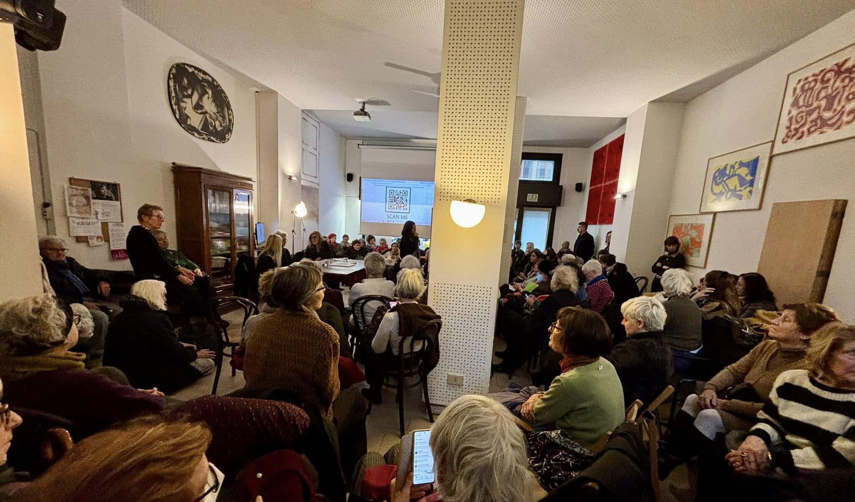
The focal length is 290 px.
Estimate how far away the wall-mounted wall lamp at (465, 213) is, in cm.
208.0
